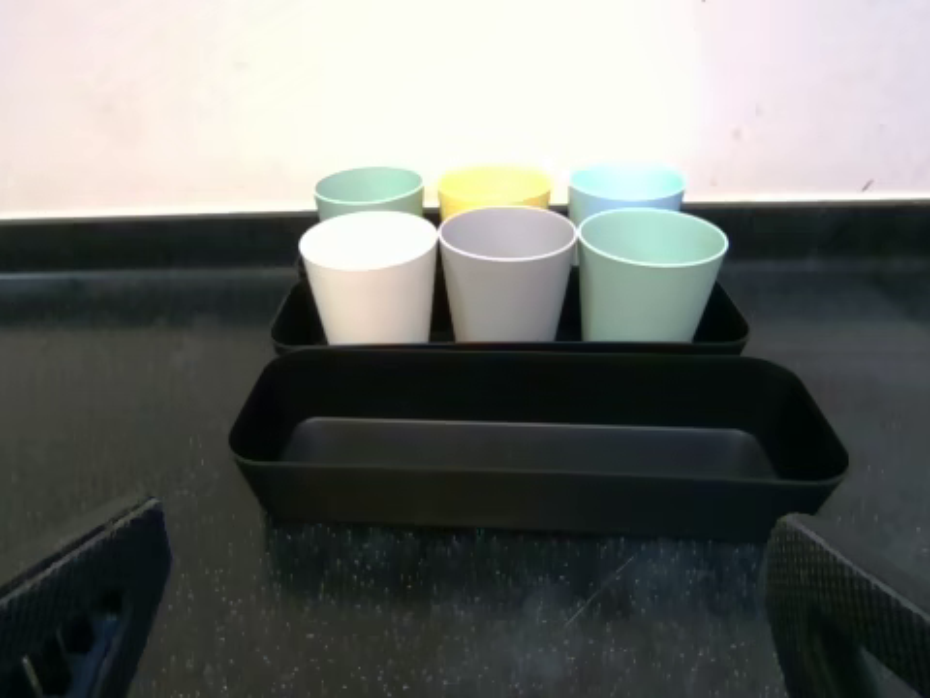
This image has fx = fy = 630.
1. am I lined up on the yellow cup at 481,187 to within 3 cm
Reply YES or NO.
YES
2. What is the fingertip distance to the white cup at 371,249 in cm? Just the number.
28.5
3. How far to the side of the end effector does the black tray at 650,444 lie in cm? Just the number. Use signs: + is right.
9.8
4. The black tray at 650,444 — how far ahead of the fingertips along the approach axis in cm? Just the number.
20.1
